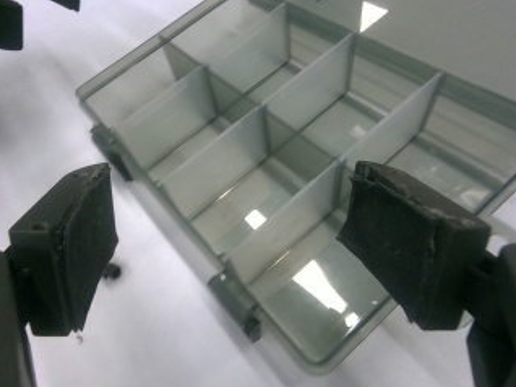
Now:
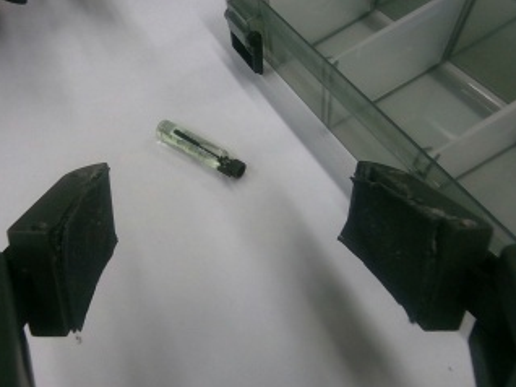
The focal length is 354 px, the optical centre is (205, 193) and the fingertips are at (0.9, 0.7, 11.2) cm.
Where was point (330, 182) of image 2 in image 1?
[189, 272]
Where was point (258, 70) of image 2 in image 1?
[129, 179]
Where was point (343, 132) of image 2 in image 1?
[202, 221]
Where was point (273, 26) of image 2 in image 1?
[125, 151]
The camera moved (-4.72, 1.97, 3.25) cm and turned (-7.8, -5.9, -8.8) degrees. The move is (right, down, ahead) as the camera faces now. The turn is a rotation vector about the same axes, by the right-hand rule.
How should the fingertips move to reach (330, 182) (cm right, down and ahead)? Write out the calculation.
Match in image 1: (189, 272)
Lens distortion: small
Corrected for the turn = (189, 272) rotated by (7.8, 5.9, 8.8) degrees = (217, 222)
Shift in x = 217 - 330 = -113 px
Pixels from centre = 217 - 205 = 12 px
Depth = (focal length * move right - pixels from centre * move ahead) / shift = (354 * (-4.72) - 12 * 3.25) / (-113) = (-1670.88 - 39) / (-113) = -1709.88 / (-113) = 15.1 cm
Right of the camera = (x - centre x) * depth / focal length = (330 - 205) * 15.1 / 354 = 5.3 cm
Down from the camera = (y - centre y) * depth / focal length = (182 - 193) * 15.1 / 354 = -0.5 cm
From the fingertips = (right, down, depth) - fingertips = (5.3, -0.5, 15.1) - (0.9, 0.7, 11.2) = (4.4, -1.2, 3.9) cm
Would the fingertips close on that exact spot? no
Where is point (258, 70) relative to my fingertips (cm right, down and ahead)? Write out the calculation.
Match in image 1: (129, 179)
Lens distortion: small
Corrected for the turn = (129, 179) rotated by (7.8, 5.9, 8.8) degrees = (172, 122)
Shift in x = 172 - 258 = -86 px
Pixels from centre = 172 - 205 = -33 px
Depth = (focal length * move right - pixels from centre * move ahead) / shift = (354 * (-4.72) - (-33) * 3.25) / (-86) = (-1670.88 - (-107.25)) / (-86) = -1563.63 / (-86) = 18.2 cm
Right of the camera = (x - centre x) * depth / focal length = (258 - 205) * 18.2 / 354 = 2.7 cm
Down from the camera = (y - centre y) * depth / focal length = (70 - 193) * 18.2 / 354 = -6.3 cm
From the fingertips = (right, down, depth) - fingertips = (2.7, -6.3, 18.2) - (0.9, 0.7, 11.2) = (1.8, -7.0, 7.0) cm
Would the fingertips close on that exact spot? no
